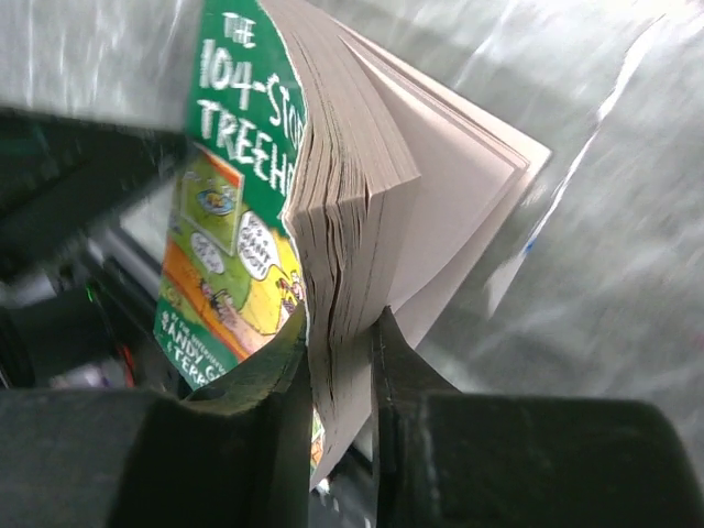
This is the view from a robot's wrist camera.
How far is the surface at (673,207) from where the picture was taken, in centimeters? Number only. 10.5
Please report the distance between the lens and the surface at (139,74). Report lengths in centimeters. Number only. 23.0
I'd like to know which is nearer the camera: the surface at (524,469) or the surface at (604,150). surface at (524,469)
Give me the range from the camera to the surface at (433,103). Report lengths in centimeters. Number only. 13.1
